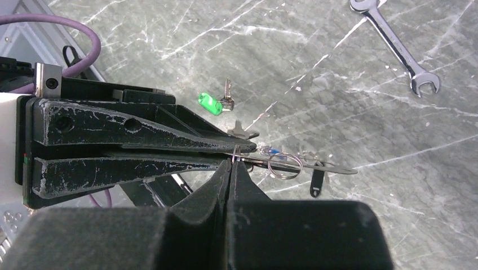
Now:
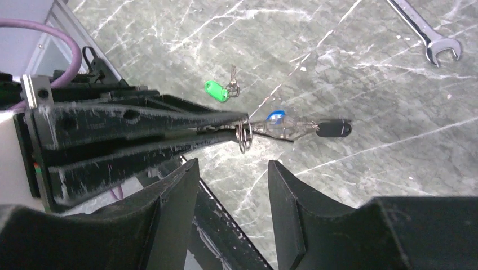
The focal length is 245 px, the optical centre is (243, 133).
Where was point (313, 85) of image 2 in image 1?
[307, 105]
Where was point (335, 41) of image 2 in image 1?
[329, 65]
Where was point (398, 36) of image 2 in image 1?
[386, 66]
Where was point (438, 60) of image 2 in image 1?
[420, 91]
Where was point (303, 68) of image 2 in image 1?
[298, 88]
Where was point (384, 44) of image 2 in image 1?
[374, 72]
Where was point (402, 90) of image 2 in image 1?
[388, 116]
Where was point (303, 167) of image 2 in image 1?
[294, 182]
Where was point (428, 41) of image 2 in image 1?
[412, 73]
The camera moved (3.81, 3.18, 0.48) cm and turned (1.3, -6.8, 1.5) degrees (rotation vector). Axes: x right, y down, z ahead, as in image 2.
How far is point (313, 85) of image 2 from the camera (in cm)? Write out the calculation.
Same point in image 1: (307, 105)
Lens distortion: small
With the camera's turn undone = (307, 105) rotated by (-1.3, 6.8, -1.5) degrees = (338, 108)
Shift in x = 338 − 313 = 25 px
Pixels from centre = 338 − 243 = 95 px
Depth = (focal length × move right − pixels from centre × move ahead) ÷ shift = (245 × 3.81 − 95 × 0.48) ÷ 25 = (933.45 − 45.6) ÷ 25 = 887.85 ÷ 25 = 35.5 cm
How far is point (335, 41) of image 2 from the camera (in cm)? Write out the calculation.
Same point in image 1: (329, 65)
Lens distortion: small
With the camera's turn undone = (329, 65) rotated by (-1.3, 6.8, -1.5) degrees = (361, 65)
Shift in x = 361 − 335 = 26 px
Pixels from centre = 361 − 243 = 118 px
Depth = (focal length × move right − pixels from centre × move ahead) ÷ shift = (245 × 3.81 − 118 × 0.48) ÷ 26 = (933.45 − 56.64) ÷ 26 = 876.81 ÷ 26 = 33.7 cm
